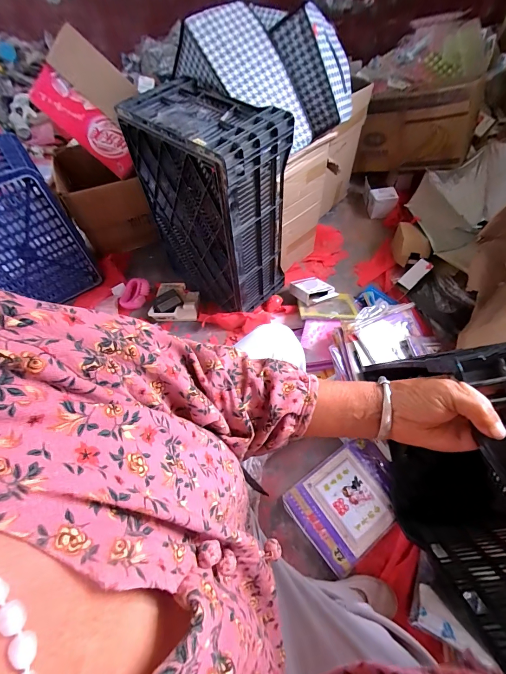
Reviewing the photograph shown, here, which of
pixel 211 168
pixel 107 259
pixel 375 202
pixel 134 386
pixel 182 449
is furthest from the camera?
pixel 375 202

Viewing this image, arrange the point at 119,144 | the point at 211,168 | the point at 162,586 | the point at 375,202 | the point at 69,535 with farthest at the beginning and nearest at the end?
1. the point at 375,202
2. the point at 119,144
3. the point at 211,168
4. the point at 162,586
5. the point at 69,535

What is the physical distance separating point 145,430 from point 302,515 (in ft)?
2.39

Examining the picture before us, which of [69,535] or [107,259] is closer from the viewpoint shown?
[69,535]

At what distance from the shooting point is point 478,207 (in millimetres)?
1351

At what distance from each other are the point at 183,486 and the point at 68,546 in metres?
0.08

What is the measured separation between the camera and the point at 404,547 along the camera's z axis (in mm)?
730

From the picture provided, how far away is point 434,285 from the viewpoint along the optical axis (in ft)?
3.76

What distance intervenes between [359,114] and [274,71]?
502 mm

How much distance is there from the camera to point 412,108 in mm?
1352

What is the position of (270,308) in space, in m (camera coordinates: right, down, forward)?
(0.062, -0.102, 1.111)

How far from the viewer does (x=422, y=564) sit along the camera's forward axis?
2.298 feet

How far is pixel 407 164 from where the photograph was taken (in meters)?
1.47

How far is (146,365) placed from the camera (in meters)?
0.22

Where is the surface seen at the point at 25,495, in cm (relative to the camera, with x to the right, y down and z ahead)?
(-9.3, 6.5, 12.8)

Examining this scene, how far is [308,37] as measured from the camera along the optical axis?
0.95 m

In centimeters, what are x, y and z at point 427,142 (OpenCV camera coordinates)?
(77.4, -86.2, 138.2)

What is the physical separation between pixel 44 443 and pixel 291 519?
77.8 cm

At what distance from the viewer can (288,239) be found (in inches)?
45.20

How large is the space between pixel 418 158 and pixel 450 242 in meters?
0.43

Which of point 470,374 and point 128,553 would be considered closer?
point 128,553

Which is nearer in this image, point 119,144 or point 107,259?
point 119,144

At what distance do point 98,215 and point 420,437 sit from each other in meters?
1.28
